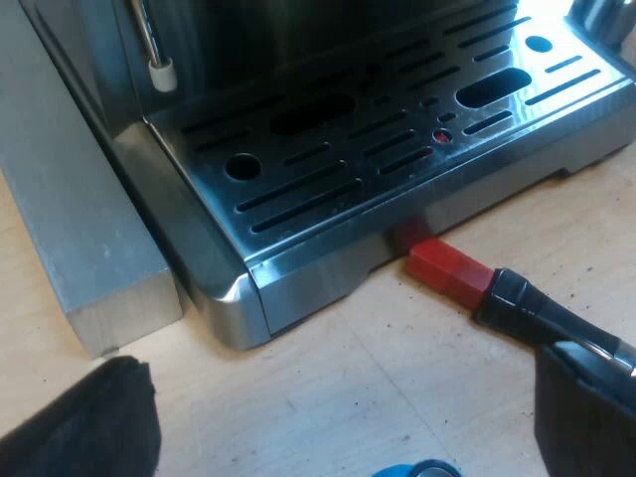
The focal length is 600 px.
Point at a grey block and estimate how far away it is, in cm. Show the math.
Location: (90, 248)
Opposite edges: (15, 200), (102, 152)
Span in the image = sqrt((102 - 15)**2 + (200 - 152)**2) = 99 px
True span ~ 5.0 cm
Depth = focal length * true span / span in the image = 600 * 5.0 / 99 = 30.3 cm
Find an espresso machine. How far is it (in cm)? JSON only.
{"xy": [298, 268], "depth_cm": 29.8}
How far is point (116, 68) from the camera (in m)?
0.313
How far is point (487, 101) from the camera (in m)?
0.379
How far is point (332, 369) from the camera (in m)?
0.323
